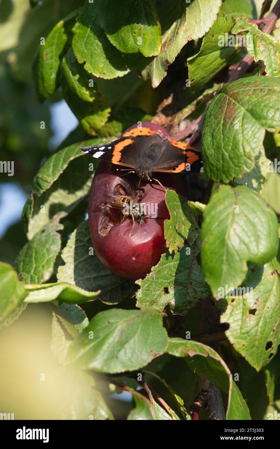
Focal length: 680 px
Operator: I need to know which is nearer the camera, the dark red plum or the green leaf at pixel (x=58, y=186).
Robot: The dark red plum
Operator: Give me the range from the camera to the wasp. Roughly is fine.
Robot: ~0.24 m
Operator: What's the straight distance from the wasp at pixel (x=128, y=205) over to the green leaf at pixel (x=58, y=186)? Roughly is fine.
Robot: ~0.07 m
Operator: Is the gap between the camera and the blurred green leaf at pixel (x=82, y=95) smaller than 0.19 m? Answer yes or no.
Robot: No
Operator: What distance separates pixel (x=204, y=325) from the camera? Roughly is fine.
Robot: ~0.25 m
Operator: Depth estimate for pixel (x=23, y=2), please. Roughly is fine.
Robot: ~0.40 m
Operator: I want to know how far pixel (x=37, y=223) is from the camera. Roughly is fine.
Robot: ~0.30 m
